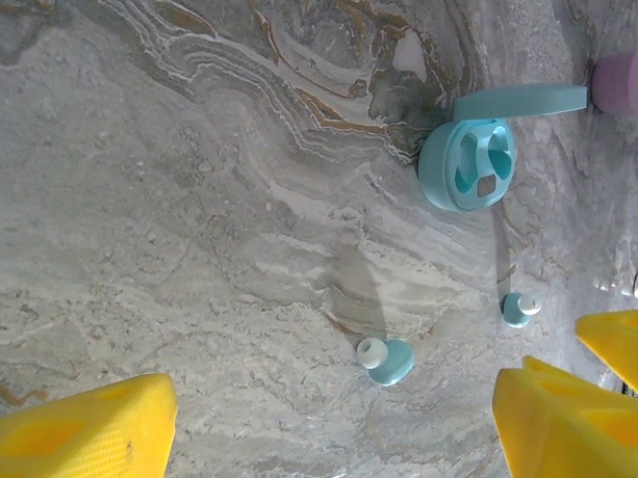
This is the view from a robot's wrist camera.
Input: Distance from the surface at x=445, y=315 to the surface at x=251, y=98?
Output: 0.147 m
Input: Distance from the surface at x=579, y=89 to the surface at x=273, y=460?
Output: 0.178 m
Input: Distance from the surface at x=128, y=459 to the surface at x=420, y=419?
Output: 0.170 m
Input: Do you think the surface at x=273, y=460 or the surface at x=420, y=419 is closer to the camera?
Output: the surface at x=273, y=460
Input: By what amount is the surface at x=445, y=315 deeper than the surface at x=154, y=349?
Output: 0.094 m
